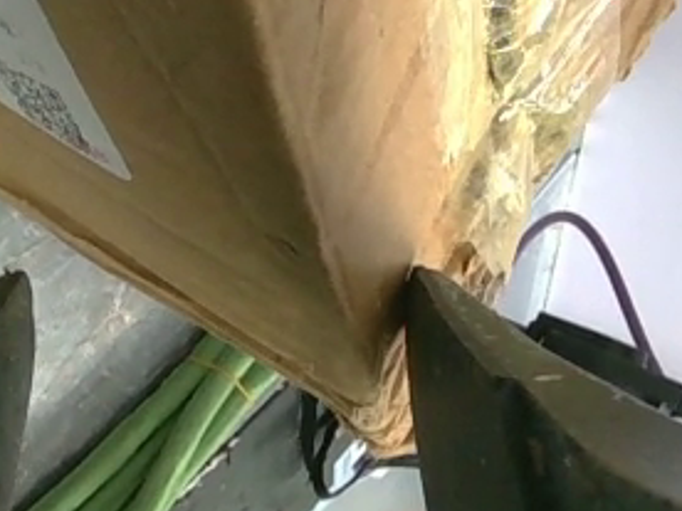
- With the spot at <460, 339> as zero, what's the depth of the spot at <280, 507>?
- Close to 0.391m.
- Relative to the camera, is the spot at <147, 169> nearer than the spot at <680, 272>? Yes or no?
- yes
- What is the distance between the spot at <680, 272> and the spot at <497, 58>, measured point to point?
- That's roughly 0.710m.
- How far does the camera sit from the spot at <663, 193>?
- 0.777m or so.
